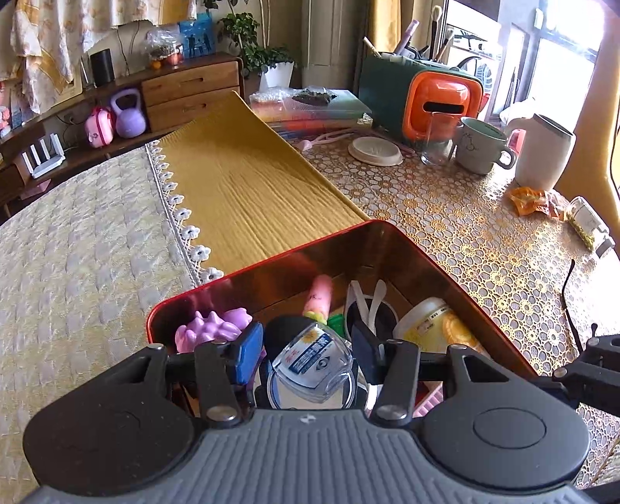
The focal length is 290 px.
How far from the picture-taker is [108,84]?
1096mm

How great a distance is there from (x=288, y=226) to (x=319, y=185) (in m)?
0.081

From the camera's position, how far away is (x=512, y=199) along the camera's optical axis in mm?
351

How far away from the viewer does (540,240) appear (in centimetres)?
30.5

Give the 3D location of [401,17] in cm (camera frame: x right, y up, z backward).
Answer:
(48.2, 122.8, -104.1)

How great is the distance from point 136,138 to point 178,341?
1.506 metres

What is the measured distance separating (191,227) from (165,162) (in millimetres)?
181

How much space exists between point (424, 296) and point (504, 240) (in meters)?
0.193

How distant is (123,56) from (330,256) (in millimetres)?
1823

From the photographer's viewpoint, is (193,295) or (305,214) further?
(305,214)

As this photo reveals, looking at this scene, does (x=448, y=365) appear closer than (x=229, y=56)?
Yes

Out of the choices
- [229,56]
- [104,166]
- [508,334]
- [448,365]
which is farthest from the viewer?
[229,56]

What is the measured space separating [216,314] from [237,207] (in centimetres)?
16.5

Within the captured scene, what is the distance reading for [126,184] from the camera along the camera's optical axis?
1.157 feet

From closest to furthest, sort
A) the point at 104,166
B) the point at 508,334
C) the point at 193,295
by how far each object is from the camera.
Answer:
the point at 193,295
the point at 508,334
the point at 104,166

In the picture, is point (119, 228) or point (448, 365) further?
point (119, 228)

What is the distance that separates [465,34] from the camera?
1.160m

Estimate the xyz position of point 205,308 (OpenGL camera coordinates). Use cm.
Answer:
(-6.4, -3.2, -17.4)

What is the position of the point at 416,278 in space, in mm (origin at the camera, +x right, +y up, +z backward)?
(80, -15, -201)

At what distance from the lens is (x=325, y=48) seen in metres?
1.274

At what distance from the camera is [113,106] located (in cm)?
109.4

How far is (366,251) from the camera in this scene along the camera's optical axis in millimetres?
224

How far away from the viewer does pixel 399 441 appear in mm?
48
